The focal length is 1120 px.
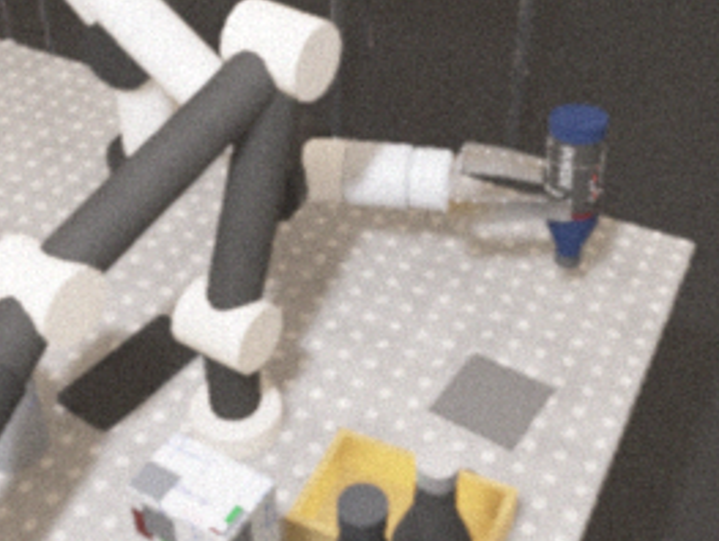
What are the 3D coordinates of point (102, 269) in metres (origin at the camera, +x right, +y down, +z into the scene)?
(-0.191, -0.001, 0.847)

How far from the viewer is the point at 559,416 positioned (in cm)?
107.9

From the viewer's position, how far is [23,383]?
0.806 metres

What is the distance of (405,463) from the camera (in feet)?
3.250

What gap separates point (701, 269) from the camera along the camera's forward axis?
2168mm

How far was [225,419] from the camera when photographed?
102.7 cm

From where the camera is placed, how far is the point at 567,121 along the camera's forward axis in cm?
107.2

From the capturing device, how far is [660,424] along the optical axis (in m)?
1.869

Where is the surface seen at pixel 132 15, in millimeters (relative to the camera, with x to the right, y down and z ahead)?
(-234, -264, 1168)

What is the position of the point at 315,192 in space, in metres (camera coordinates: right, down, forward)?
(-0.045, -0.081, 1.163)

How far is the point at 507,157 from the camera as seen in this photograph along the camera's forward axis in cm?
116.8

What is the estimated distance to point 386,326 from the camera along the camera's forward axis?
1172 millimetres
